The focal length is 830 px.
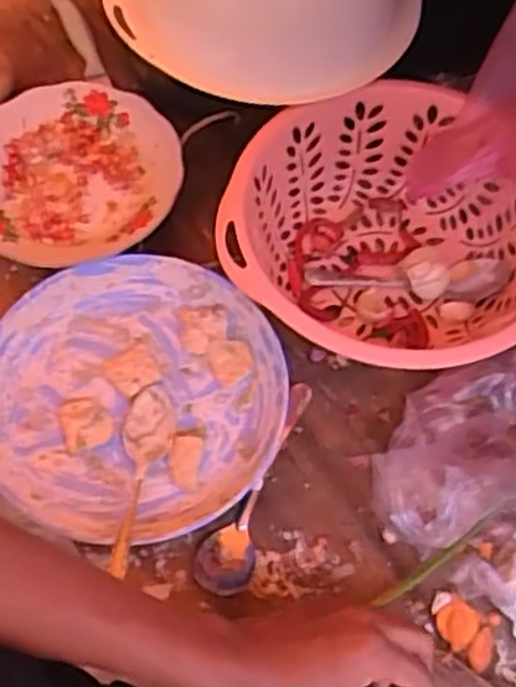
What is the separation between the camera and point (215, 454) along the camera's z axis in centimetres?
60.7

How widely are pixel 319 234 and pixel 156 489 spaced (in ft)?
0.81

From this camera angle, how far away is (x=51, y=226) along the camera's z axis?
68.3 cm

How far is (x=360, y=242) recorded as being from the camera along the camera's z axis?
0.69 m

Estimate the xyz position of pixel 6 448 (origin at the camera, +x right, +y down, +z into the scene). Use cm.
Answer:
(-18.3, 7.6, 59.7)

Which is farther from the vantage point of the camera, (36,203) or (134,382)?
(36,203)

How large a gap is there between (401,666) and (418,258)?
0.31m

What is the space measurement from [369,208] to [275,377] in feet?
0.60

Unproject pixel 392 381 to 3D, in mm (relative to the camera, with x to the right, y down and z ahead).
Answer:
(101, 28, 621)

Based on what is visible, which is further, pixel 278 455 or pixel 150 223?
pixel 150 223

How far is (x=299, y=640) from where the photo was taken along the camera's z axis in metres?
0.46

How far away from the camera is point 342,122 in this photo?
659 millimetres

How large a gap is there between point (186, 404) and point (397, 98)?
28.6cm

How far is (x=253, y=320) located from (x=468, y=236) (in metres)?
0.19

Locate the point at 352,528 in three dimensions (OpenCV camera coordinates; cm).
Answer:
(6.7, 13.0, 57.8)

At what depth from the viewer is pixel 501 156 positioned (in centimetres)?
54.4

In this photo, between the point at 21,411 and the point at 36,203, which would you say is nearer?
the point at 21,411

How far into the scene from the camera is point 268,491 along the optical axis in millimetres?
590

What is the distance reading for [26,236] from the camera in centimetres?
67.4

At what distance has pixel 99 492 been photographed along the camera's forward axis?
1.926 feet

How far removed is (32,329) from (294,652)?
0.32m
